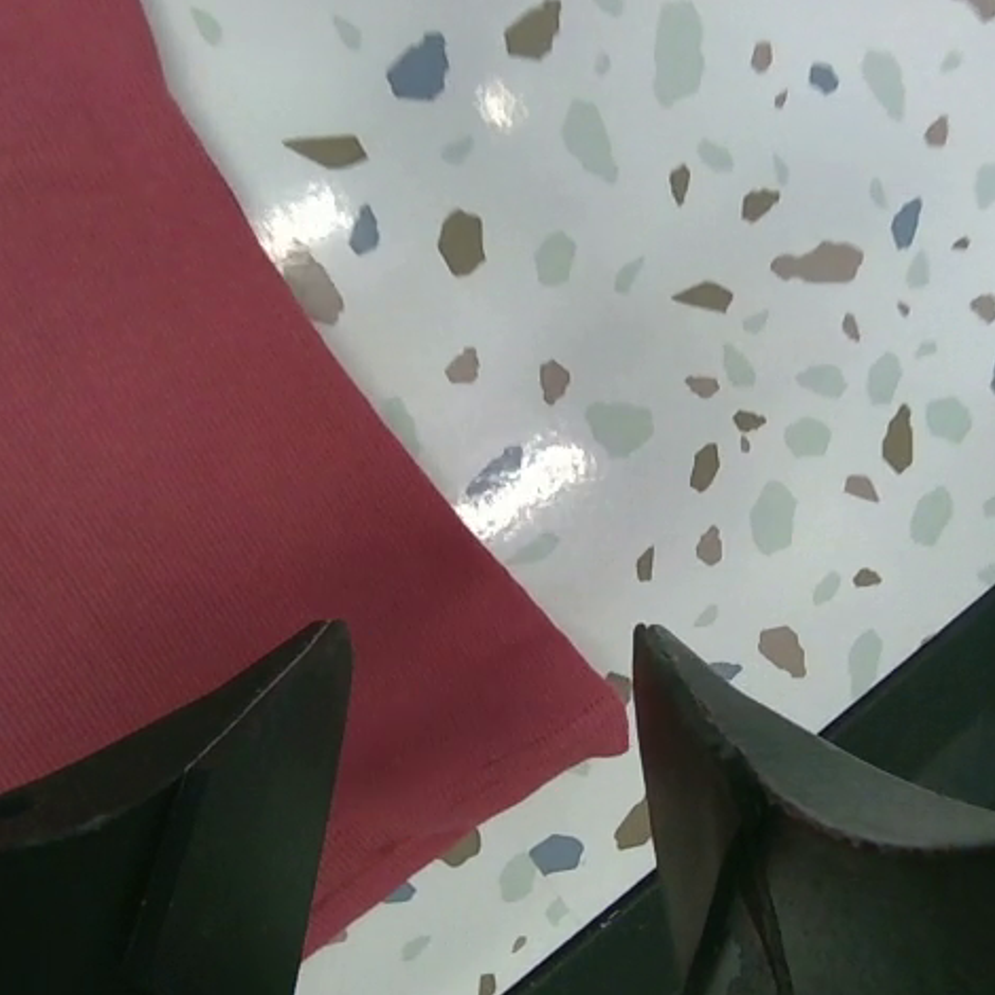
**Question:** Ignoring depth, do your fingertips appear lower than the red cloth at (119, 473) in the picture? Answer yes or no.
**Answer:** yes

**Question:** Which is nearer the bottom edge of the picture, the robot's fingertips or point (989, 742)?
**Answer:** point (989, 742)

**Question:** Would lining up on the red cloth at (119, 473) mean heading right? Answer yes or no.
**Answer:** no

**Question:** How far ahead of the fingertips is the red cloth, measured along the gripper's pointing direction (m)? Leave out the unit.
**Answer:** 0.050

